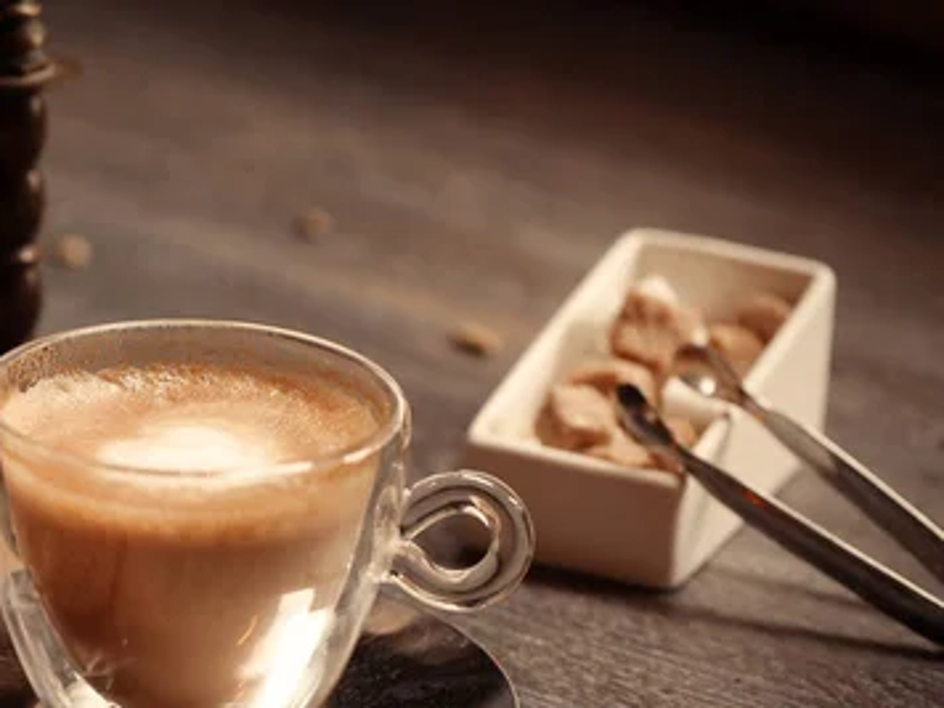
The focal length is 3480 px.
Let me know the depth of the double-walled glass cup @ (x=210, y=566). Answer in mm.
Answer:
708
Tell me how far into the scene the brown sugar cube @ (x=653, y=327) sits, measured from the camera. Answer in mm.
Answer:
903
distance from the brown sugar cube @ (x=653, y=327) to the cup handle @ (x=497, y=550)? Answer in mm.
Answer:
183
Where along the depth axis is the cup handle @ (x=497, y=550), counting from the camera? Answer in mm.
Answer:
739
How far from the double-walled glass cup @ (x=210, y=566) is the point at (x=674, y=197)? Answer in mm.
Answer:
454
